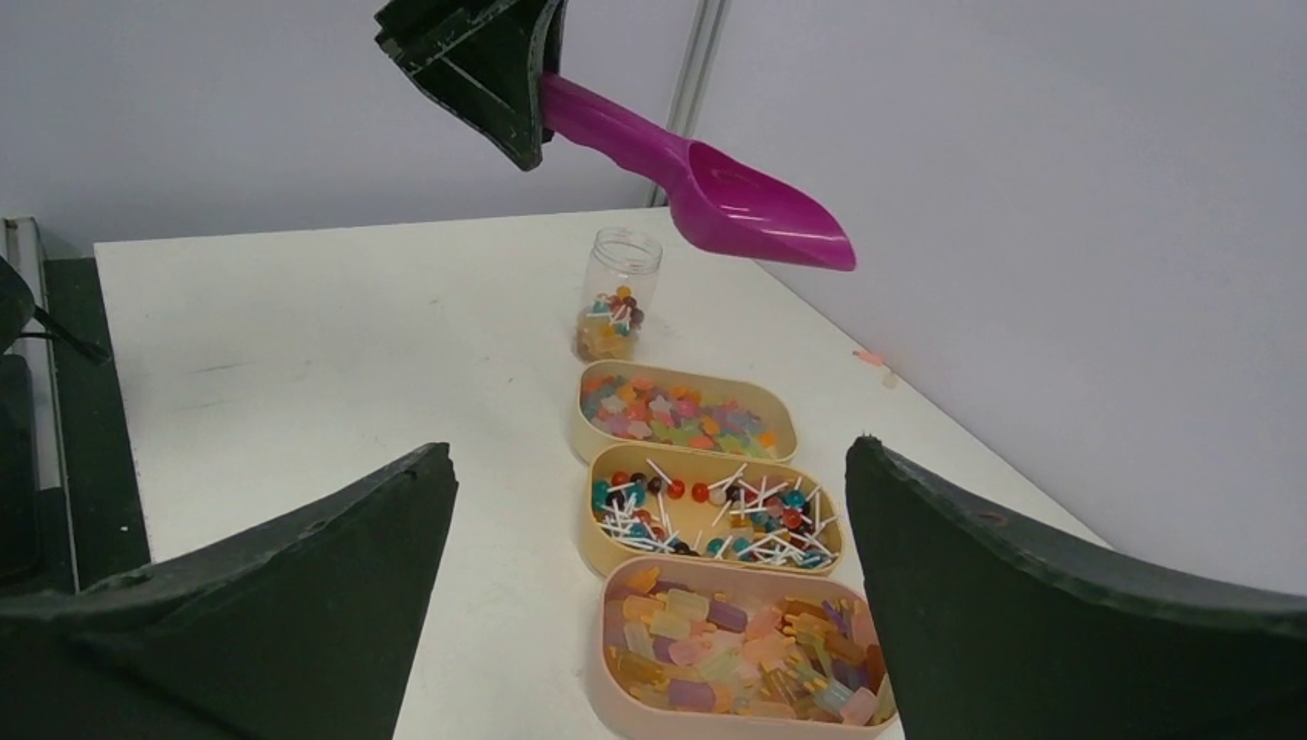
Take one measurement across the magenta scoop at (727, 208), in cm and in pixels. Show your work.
True size ≈ 18.4 cm
Opposite edges: (544, 117), (850, 270)
Size in the image = √((850 − 544)² + (270 − 117)²) = 342 px
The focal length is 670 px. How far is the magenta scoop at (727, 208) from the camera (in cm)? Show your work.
Depth = focal length × true size ÷ size in the image = 670 × 18.4 ÷ 342 = 36.0 cm
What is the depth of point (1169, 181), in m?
0.531
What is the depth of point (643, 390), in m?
0.579
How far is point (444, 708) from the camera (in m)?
0.363
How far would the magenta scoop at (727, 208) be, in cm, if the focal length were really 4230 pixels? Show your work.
Depth = focal length × true size ÷ size in the image = 4230 × 18.4 ÷ 342 = 227.6 cm
